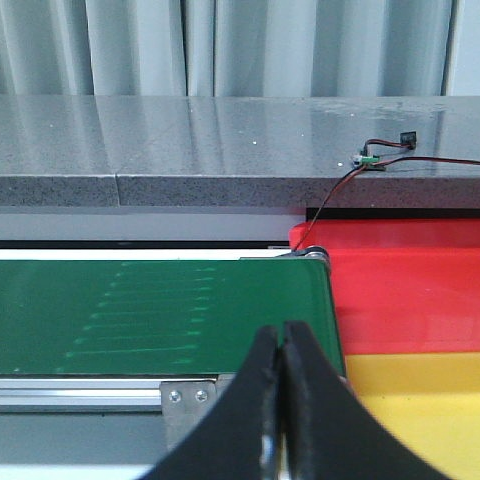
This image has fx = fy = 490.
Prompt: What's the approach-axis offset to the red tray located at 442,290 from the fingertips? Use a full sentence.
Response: Counting only the direction the gripper points, the red tray located at 442,290 is ahead of the jaw tips by 35.4cm.

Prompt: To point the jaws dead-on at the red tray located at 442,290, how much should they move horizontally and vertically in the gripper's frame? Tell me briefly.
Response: Shift 16.2cm to the right and 16.5cm down.

